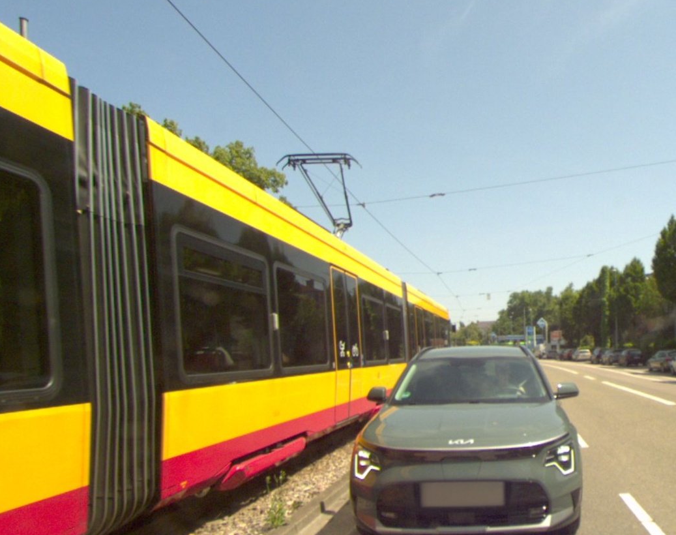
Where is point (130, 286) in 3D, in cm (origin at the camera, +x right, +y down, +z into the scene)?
(-140, 18, 494)

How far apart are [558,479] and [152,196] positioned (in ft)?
12.2

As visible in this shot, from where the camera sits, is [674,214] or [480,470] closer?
[480,470]

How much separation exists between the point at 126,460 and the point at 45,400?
2.77 feet

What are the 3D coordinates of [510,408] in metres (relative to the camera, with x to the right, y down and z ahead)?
(1.78, 1.44, 5.79)

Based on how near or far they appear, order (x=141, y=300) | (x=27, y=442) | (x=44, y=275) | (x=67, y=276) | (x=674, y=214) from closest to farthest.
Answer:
(x=27, y=442) < (x=44, y=275) < (x=67, y=276) < (x=141, y=300) < (x=674, y=214)

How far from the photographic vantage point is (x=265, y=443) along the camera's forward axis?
6.61 metres

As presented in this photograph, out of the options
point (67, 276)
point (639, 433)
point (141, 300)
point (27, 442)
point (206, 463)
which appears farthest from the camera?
point (639, 433)

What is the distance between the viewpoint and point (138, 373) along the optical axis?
4781 millimetres

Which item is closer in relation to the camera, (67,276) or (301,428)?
(67,276)

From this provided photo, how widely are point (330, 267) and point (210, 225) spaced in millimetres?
3528

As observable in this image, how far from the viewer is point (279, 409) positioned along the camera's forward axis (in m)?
6.99

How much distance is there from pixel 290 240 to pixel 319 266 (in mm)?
1103

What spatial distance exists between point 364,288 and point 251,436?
5278mm

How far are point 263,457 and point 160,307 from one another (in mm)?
2314

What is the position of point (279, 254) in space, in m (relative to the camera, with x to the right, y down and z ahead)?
(-0.57, -0.12, 7.44)

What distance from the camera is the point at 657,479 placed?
6200 millimetres

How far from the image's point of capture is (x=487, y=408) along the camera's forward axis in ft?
19.4

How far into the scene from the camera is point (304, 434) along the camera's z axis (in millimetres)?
7742

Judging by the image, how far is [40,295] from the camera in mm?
3920

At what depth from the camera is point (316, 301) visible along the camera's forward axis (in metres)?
8.73

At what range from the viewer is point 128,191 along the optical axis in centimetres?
492

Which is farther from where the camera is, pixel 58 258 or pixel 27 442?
pixel 58 258
